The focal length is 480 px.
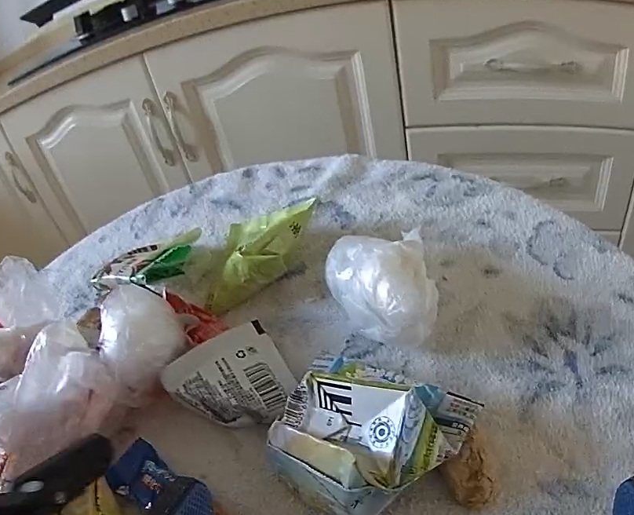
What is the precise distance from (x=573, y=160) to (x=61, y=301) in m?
0.755

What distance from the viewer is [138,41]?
27.76 inches

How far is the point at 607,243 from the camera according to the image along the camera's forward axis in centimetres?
25.1

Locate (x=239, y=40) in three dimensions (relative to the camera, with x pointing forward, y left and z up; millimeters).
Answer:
(691, 129, 335)

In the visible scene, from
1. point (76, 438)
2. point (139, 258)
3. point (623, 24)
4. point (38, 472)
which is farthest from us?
point (623, 24)

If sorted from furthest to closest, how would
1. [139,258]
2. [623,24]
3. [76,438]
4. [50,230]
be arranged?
[50,230]
[623,24]
[139,258]
[76,438]

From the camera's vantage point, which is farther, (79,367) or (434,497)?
(79,367)

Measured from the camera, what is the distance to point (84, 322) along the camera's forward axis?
0.855ft

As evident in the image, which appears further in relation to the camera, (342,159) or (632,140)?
(632,140)

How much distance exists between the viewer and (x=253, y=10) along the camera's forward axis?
0.653 meters

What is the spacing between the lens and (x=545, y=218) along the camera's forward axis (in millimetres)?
276

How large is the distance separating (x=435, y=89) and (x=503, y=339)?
57.0 centimetres

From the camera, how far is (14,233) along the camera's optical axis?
1.061m

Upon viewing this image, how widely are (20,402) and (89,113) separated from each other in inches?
30.27

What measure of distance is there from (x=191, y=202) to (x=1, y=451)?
0.815 ft

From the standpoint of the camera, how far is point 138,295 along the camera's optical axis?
0.233m

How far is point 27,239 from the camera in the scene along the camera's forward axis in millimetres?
1072

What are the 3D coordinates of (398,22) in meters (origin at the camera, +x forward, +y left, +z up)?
(0.635, -0.101, 0.342)

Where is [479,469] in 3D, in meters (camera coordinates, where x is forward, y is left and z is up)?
(0.167, -0.061, -0.081)

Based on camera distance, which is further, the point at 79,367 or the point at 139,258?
the point at 139,258

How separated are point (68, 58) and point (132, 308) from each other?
77.8cm

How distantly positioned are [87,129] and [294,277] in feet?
2.450

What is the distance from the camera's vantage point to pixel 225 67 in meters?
0.726
